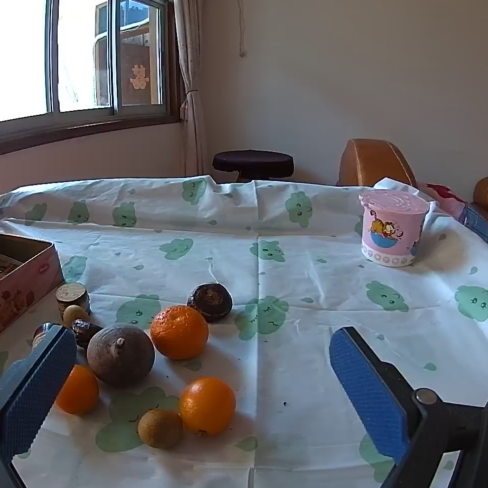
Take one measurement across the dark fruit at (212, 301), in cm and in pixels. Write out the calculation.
Real size: about 3.9 cm
Edge pixels: (196, 288), (228, 314)
Size in the image = sqrt((228 - 196)^2 + (314 - 288)^2) = 41 px
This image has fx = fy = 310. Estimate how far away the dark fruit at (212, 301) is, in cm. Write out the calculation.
Distance = focal length * real size / size in the image = 310 * 3.9 / 41 = 29.5 cm
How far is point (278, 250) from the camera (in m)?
0.413
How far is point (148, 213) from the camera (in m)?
0.502
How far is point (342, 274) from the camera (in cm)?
35.2
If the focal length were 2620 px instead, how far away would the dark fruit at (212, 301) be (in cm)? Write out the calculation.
Distance = focal length * real size / size in the image = 2620 * 3.9 / 41 = 249.2 cm
